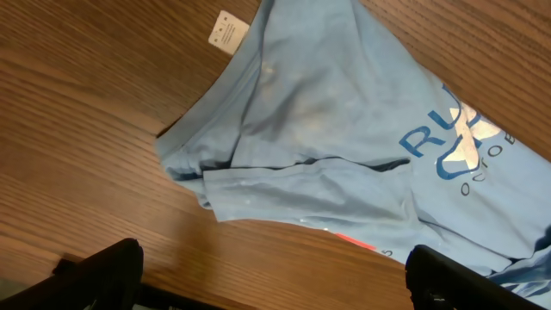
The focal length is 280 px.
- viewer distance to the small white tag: 21.8 cm
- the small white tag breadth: 2.3 cm
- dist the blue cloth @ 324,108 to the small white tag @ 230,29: 10.2 cm
